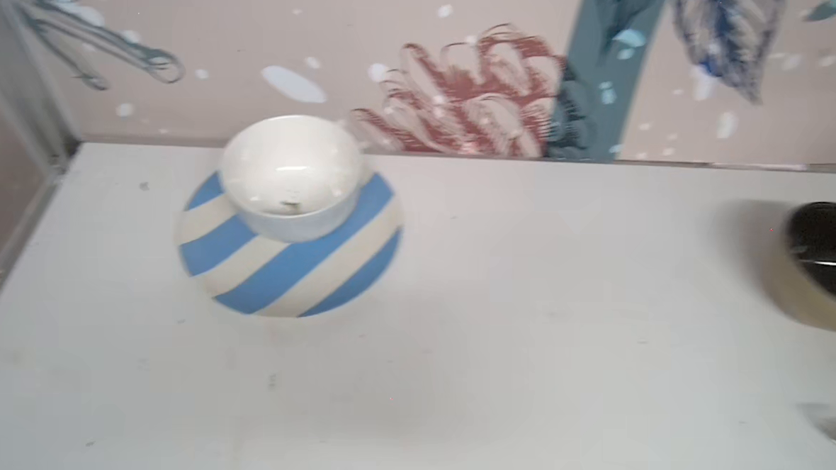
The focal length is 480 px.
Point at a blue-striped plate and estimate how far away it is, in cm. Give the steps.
Position in the image: (268, 276)
Edges: (178, 243), (397, 245)
Size in pixels = √((397 - 178)² + (245 - 243)²) = 219 px
Real size ≈ 19.4 cm
Depth = focal length · real size / size in pixels = 480 · 19.4 / 219 = 42.5 cm
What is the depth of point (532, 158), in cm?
55.7
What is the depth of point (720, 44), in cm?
47.9
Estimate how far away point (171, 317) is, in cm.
39.2
